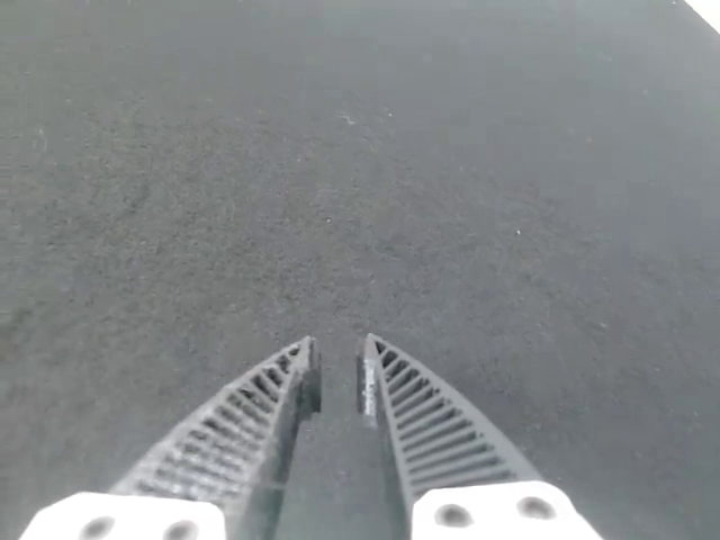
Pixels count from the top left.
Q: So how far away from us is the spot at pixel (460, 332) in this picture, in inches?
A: The camera is 8.3 in from the spot at pixel (460, 332).
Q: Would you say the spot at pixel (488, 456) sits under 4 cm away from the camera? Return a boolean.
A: false
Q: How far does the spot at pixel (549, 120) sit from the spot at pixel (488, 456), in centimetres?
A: They're about 25.3 cm apart.
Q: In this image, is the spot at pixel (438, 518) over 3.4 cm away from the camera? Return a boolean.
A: true
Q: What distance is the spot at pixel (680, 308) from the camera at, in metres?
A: 0.228 m.
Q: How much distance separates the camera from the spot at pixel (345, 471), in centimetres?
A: The camera is 17.5 cm from the spot at pixel (345, 471).
